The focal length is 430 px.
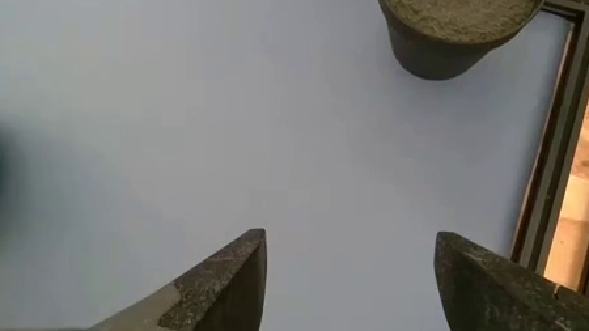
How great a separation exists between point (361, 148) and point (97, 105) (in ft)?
0.815

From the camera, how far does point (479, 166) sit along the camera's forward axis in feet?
1.155

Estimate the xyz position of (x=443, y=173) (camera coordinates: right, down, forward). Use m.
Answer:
(0.126, 0.007, 0.354)

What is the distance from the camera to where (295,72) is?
1.283ft

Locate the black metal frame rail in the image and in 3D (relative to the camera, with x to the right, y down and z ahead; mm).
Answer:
(571, 135), at (229, -25, 338)

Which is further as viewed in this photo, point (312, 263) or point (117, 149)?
point (117, 149)

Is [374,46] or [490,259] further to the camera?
[374,46]

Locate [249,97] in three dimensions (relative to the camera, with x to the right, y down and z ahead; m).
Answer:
(-0.040, -0.062, 0.390)

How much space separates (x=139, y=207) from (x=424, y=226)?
9.64 inches

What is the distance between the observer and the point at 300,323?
1.101ft

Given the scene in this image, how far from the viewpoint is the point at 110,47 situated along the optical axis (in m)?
0.419

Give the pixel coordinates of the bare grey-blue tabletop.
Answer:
[219, 110]

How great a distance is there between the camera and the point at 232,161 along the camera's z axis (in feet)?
1.235

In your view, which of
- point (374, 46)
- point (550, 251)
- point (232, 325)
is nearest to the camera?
point (232, 325)

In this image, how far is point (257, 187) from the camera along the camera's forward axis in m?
0.368

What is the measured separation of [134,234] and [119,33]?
0.197m

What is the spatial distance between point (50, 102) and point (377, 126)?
1.007 feet

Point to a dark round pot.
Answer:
(462, 4)

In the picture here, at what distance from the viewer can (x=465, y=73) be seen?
37.3 centimetres

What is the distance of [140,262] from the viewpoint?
1.190 ft
